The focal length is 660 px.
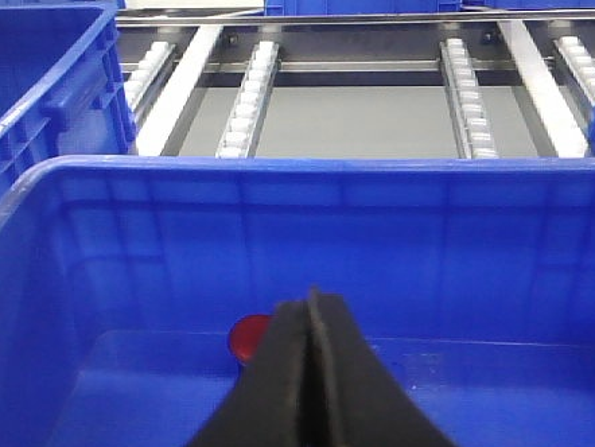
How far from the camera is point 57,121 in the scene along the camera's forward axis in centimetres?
56.0

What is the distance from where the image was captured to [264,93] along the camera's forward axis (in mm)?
887

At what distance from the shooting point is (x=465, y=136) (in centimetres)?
75.9

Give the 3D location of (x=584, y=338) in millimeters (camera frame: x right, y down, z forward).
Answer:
(209, 83, 488)

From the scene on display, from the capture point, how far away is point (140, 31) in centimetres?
102.1

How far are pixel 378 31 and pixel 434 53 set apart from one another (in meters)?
0.090

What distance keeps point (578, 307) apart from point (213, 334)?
0.269 m

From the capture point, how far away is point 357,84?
99.8 centimetres

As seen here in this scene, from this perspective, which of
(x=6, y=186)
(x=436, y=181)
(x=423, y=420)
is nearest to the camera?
(x=423, y=420)

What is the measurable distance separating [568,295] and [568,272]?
21 mm

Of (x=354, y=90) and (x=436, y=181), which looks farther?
(x=354, y=90)

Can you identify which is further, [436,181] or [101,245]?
[101,245]

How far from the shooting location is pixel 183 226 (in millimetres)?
461

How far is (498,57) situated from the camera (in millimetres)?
941

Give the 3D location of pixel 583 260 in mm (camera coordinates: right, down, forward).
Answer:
(192, 24, 447)

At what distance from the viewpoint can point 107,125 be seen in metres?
0.686

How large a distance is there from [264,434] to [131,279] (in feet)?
1.432

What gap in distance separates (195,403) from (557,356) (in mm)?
262

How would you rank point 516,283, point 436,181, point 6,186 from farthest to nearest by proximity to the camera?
point 6,186 > point 516,283 > point 436,181

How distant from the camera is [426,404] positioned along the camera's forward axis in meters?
0.464

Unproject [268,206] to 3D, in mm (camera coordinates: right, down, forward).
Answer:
(-19, -11, 443)

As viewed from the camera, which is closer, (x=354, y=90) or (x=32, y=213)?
(x=32, y=213)

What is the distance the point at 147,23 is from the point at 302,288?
700mm
